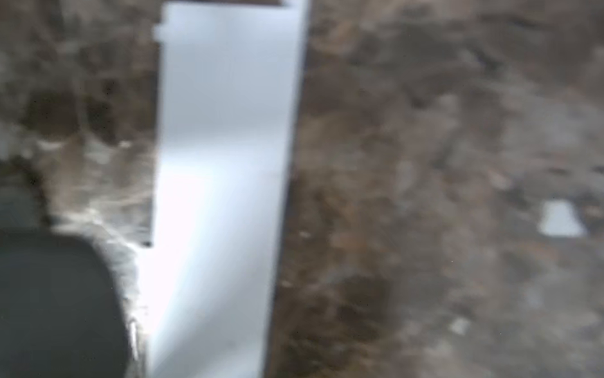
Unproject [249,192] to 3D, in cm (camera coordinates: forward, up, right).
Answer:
(8.3, -0.1, -1.1)

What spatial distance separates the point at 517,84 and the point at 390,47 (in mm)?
21

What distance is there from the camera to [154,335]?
0.287ft

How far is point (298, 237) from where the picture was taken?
86 mm

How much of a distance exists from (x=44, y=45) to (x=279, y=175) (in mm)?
52

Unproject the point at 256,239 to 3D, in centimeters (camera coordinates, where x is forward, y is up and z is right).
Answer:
(8.5, -0.9, -1.0)

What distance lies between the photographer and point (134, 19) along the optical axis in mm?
77

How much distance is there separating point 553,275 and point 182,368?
0.236ft

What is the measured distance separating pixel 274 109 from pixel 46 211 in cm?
5.2

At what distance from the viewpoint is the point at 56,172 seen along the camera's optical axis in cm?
8.1

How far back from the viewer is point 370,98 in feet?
0.27

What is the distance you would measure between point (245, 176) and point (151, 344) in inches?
1.58

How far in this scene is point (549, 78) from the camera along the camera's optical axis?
0.276 ft

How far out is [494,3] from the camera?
81mm

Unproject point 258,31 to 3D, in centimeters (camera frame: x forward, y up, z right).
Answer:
(7.8, 2.6, -0.8)

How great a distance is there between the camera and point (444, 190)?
3.40 inches

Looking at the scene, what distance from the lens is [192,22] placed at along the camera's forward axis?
77 mm

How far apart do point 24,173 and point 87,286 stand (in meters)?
0.06
